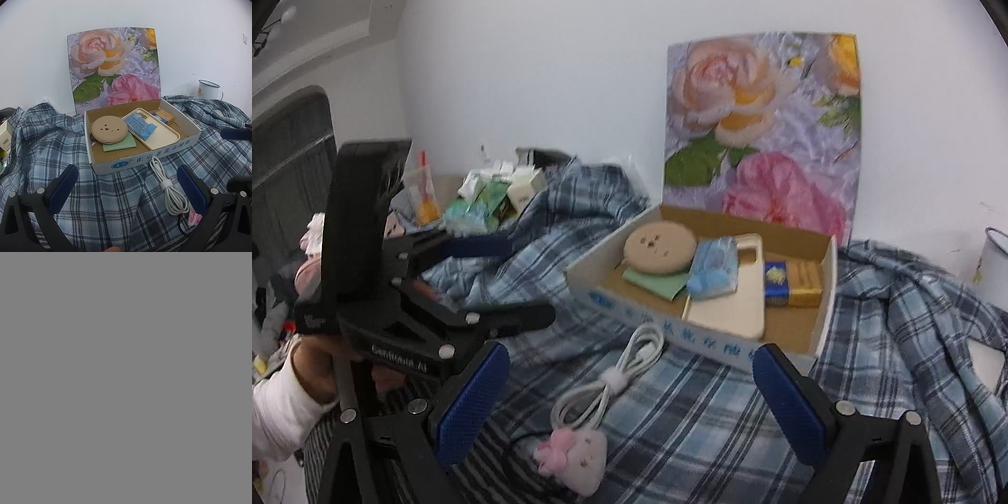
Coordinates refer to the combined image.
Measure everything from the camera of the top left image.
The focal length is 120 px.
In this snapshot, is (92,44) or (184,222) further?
(92,44)

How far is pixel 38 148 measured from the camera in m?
0.236

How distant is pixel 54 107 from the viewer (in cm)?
40.1

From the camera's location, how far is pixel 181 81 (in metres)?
0.489

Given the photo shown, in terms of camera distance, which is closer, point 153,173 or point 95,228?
point 95,228

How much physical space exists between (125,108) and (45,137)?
251 millimetres

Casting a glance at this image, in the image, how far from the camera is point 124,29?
30.2 cm

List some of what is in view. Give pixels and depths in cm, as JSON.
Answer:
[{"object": "box", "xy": [147, 158], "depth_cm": 20.5}]

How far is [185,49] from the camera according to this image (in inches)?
16.01

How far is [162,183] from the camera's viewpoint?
0.167m

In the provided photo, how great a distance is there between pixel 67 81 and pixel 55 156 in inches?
10.69

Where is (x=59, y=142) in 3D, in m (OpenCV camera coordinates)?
(-0.159, 0.039, 0.252)

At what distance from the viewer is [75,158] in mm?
232

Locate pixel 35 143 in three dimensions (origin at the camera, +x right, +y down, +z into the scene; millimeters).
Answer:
(-246, 43, 252)

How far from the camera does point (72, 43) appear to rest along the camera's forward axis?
0.288 m

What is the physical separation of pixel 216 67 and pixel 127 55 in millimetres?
562

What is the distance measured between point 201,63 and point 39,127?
728 millimetres

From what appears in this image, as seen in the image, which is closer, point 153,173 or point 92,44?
point 153,173
